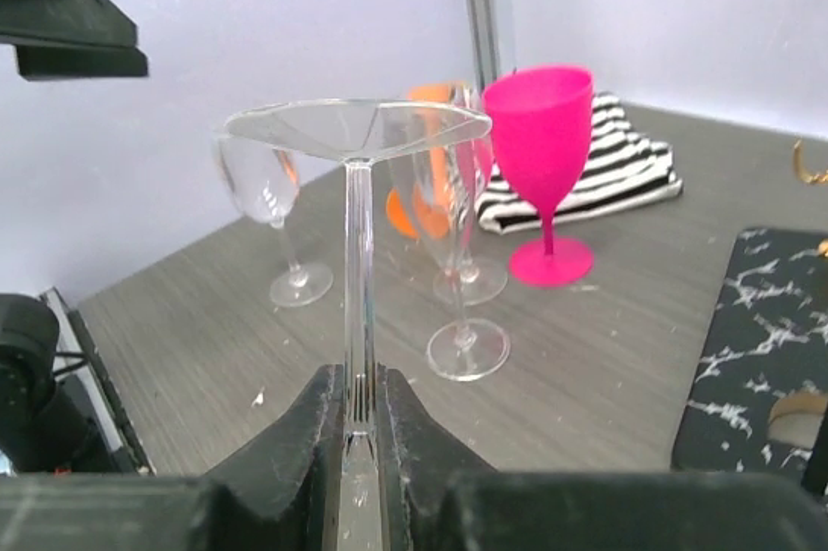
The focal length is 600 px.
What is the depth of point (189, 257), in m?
0.73
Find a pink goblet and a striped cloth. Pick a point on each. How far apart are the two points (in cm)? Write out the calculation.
Pink goblet: pixel (546, 113), depth ≈ 42.4 cm
Striped cloth: pixel (629, 173), depth ≈ 61.0 cm
Difference across the image ≈ 14.2 cm
Depth difference = 61.0 − 42.4 = 18.6 cm
Distance = √(difference across the image² + depth difference²) = √(14.2² + 18.6²) = 23.4 cm
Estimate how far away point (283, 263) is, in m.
0.66
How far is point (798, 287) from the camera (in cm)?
42.8
